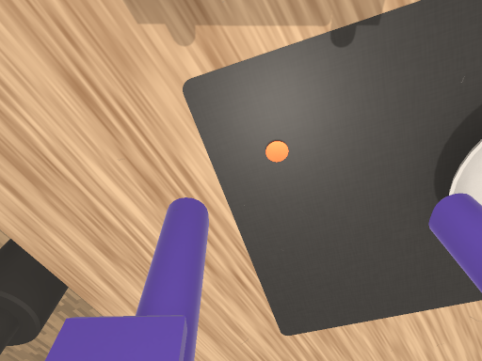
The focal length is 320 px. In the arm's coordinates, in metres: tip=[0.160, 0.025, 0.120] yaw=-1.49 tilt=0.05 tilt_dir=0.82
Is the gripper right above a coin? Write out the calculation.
Coin: at (277, 150)
Going straight down, the gripper lands at: (280, 100)
Error right in the image ≈ -0.001 m
Error up in the image ≈ -0.039 m
Image right, in the arm's axes = (cos(yaw), sin(yaw)) = (cos(-1.49), sin(-1.49)) = (0.081, -0.997)
Image up, in the arm's axes = (-sin(yaw), cos(yaw)) = (0.997, 0.081)
Move = error right * image right + error up * image up = -0.001 * (0.081, -0.997) + (-0.039) * (0.997, 0.081) = (-0.039, -0.002) m
New position = tip + move = (0.160, 0.025) + (-0.039, -0.002) = (0.121, 0.023) m
Length of the move = sqrt((-0.039)^2 + (-0.002)^2) = 0.039 m
Lined up (within 0.02 m)? 0.039 >= 0.02, so no
